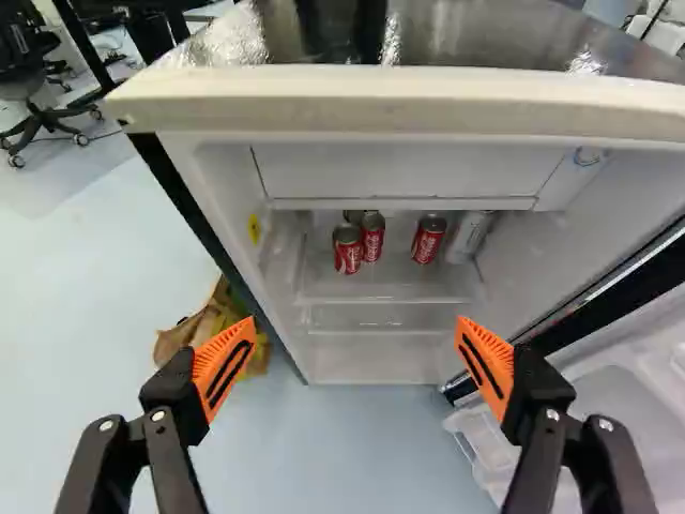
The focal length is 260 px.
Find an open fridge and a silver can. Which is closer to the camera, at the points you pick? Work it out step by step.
Open fridge: pixel (396, 102), depth ~ 14.1 cm
Silver can: pixel (468, 236), depth ~ 49.4 cm
Compare the depths: 14.1 < 49.4
Closer to the camera: open fridge
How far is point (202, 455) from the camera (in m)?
0.687
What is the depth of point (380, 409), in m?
0.759
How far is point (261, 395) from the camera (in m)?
0.777
